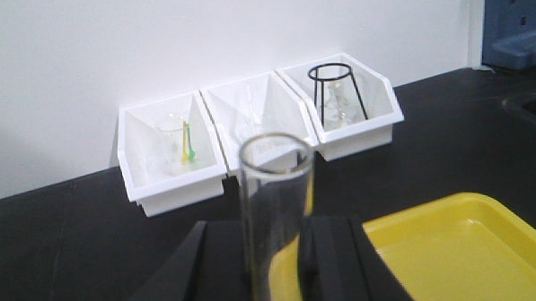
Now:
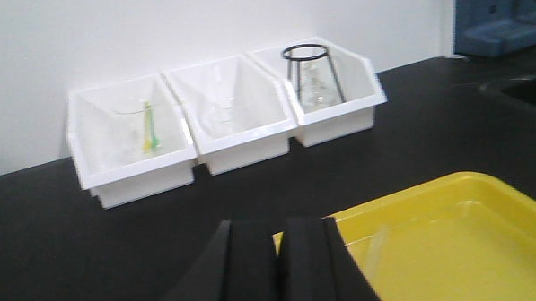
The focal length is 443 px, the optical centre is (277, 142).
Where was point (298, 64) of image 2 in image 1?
[322, 84]
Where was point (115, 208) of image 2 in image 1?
[156, 216]
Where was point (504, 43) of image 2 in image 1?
[530, 56]
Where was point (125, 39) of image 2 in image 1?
[166, 62]
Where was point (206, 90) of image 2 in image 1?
[239, 105]
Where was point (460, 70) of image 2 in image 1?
[485, 83]
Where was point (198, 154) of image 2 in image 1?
[228, 170]
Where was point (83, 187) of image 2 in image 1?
[129, 199]
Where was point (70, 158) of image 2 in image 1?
[119, 167]
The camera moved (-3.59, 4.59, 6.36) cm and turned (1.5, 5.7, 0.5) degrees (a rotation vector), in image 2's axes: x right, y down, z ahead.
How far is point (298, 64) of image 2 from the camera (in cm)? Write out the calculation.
Match in image 1: (322, 84)
Lens distortion: small
Without the rotation = (322, 84) rotated by (-1.5, -5.7, -0.5) degrees = (277, 96)
Parallax in y = 96 - 64 = 32 px
Pixels from centre = 96 - 142 = -46 px
Depth = (focal length * move down - pixels from centre * move ahead) / parallax = (443 * 4.59 - (-46) * 6.36) / 32 = (2033.37 - (-292.56)) / 32 = 2325.93 / 32 = 72.7 cm
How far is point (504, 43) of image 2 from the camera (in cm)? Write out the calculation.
Match in image 1: (530, 56)
Lens distortion: small
Without the rotation = (530, 56) rotated by (-1.5, -5.7, -0.5) degrees = (473, 70)
Parallax in x = 473 - 504 = -31 px
Pixels from centre = 473 - 277 = 196 px
Depth = (focal length * move right - pixels from centre * move ahead) / parallax = (443 * (-3.59) - 196 * 6.36) / (-31) = (-1590.37 - 1246.56) / (-31) = -2836.93 / (-31) = 91.5 cm
